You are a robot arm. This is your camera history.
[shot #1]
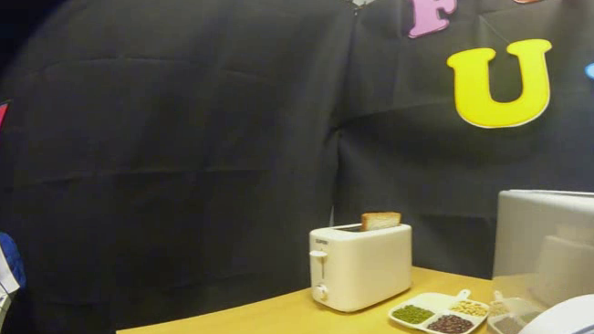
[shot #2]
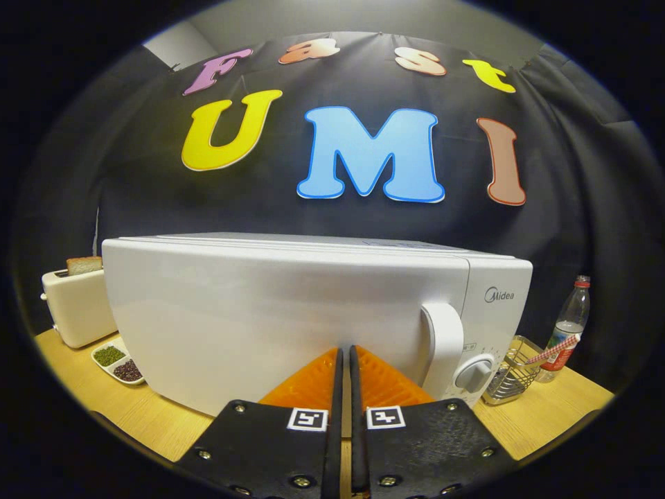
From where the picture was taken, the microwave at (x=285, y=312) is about 128 mm away.
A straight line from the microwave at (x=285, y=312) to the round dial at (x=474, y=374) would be 160 mm long.
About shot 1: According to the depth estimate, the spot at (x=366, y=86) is 1036 mm from the camera.
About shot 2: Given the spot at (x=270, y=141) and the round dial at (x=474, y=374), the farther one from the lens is the spot at (x=270, y=141).
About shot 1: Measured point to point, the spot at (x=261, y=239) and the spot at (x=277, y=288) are 193 mm apart.
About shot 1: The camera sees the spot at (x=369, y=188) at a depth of 953 mm.
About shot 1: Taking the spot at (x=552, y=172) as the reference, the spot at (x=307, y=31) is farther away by 561 mm.
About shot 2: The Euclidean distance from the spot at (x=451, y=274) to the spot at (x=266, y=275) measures 113 mm.
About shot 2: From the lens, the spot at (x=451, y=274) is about 127 mm away.
